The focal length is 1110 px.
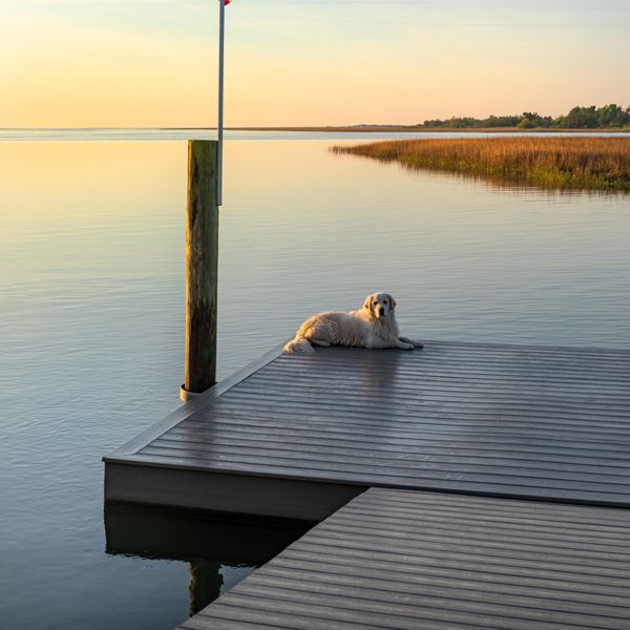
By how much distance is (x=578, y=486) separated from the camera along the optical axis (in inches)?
274

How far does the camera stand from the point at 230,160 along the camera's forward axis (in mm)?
65500

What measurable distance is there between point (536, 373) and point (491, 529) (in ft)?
13.7

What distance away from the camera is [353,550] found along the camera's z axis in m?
5.73

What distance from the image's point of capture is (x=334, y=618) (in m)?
4.78

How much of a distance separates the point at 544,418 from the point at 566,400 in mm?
605

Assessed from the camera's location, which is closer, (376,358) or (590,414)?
(590,414)

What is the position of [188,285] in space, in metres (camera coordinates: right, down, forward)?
(-1.14, -0.27, 9.95)

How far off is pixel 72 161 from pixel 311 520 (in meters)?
58.8

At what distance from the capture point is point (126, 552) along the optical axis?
741 cm

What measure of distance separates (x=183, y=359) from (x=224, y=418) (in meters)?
4.59

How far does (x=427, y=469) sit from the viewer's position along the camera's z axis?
7309mm

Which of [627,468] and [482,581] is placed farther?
[627,468]

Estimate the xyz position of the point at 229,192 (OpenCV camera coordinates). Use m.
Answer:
(-2.94, -4.20, 38.03)

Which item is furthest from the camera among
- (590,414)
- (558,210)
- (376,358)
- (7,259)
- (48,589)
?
(558,210)

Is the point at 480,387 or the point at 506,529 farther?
the point at 480,387

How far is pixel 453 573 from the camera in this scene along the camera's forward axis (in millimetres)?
5348

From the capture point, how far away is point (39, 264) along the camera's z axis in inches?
842

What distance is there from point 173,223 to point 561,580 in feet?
79.5

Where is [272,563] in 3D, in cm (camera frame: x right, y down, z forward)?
(-21, 123, 549)

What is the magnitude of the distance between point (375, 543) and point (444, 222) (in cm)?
2235

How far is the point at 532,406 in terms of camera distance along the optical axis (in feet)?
29.1

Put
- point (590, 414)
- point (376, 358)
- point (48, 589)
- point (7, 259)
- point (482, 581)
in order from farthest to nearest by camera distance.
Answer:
point (7, 259) → point (376, 358) → point (590, 414) → point (48, 589) → point (482, 581)
